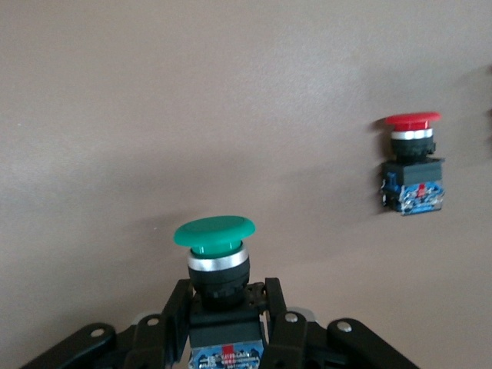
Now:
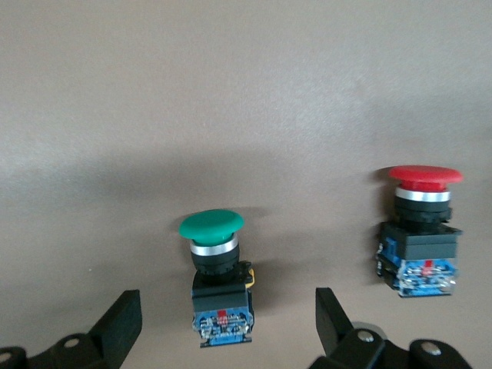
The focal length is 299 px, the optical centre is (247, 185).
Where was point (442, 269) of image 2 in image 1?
[432, 189]
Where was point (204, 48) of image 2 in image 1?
[229, 37]
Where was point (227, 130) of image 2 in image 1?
[254, 102]
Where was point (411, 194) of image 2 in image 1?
[403, 134]
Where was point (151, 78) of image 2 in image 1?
[190, 66]
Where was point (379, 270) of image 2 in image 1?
[384, 201]
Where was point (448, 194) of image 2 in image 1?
[431, 130]
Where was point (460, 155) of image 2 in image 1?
[439, 102]
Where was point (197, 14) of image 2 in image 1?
[221, 11]
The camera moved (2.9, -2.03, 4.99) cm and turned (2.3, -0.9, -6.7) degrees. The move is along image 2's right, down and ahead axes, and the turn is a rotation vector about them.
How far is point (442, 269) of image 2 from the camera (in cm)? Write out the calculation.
Same point in image 1: (432, 189)
Lens distortion: small
Corrected for the turn = (432, 189) rotated by (-2.3, 0.9, 6.7) degrees = (437, 223)
Shift in y = 223 − 269 = -46 px
Pixels from centre = 223 − 185 = 38 px
Depth = (focal length × move down − pixels from centre × move ahead) ÷ shift = (299 × (-2.03) − 38 × 4.99) ÷ (-46) = (-606.97 − 189.62) ÷ (-46) = -796.59 ÷ (-46) = 17.3 cm
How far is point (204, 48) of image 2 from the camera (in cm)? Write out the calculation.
Same point in image 1: (229, 37)
Lens distortion: small
Corrected for the turn = (229, 37) rotated by (-2.3, 0.9, 6.7) degrees = (250, 51)
Shift in x = 250 − 204 = 46 px
Pixels from centre = 250 − 247 = 3 px
Depth = (focal length × move right − pixels from centre × move ahead) ÷ shift = (299 × 2.9 − 3 × 4.99) ÷ 46 = (867.1 − 14.97) ÷ 46 = 852.13 ÷ 46 = 18.5 cm
